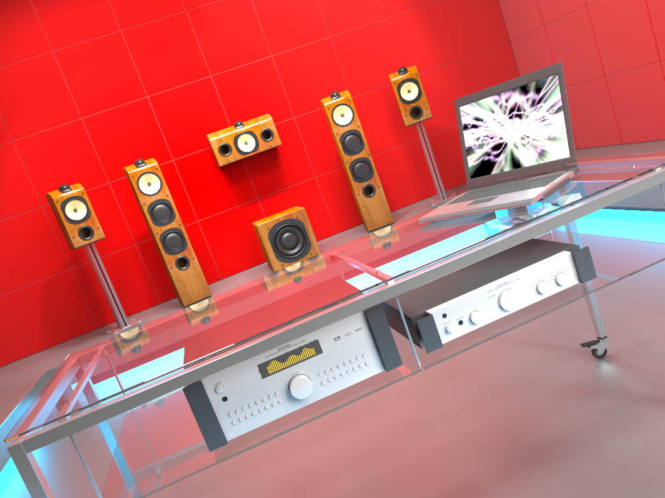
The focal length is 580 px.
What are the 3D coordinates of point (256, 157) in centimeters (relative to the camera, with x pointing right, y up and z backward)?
(-60, 72, -454)

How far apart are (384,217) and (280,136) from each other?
42.4 inches

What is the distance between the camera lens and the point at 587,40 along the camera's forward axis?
4086 millimetres

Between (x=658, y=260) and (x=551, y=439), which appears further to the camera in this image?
(x=551, y=439)

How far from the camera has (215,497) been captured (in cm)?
195

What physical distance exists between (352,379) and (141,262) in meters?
3.55

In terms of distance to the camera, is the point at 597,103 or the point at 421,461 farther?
the point at 597,103

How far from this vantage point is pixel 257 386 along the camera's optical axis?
3.82 feet

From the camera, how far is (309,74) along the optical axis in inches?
180

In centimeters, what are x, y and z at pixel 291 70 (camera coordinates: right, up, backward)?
(-32, 141, -453)

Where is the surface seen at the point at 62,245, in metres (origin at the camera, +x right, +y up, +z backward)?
(-2.01, 0.03, -4.28)

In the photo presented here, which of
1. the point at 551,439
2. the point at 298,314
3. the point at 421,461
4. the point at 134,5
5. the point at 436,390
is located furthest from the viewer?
the point at 134,5

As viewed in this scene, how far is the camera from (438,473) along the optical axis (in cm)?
165

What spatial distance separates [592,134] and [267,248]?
8.59 feet

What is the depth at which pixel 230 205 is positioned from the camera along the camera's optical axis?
4530mm

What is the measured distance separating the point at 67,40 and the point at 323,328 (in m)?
3.89

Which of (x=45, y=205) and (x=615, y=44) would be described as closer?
(x=615, y=44)

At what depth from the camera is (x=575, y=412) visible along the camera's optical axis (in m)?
1.70

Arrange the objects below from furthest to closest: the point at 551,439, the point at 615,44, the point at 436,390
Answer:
the point at 615,44 > the point at 436,390 > the point at 551,439

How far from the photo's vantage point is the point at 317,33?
14.9 feet

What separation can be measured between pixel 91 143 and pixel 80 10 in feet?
3.10

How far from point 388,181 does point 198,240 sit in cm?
163

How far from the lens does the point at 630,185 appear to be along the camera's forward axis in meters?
1.27
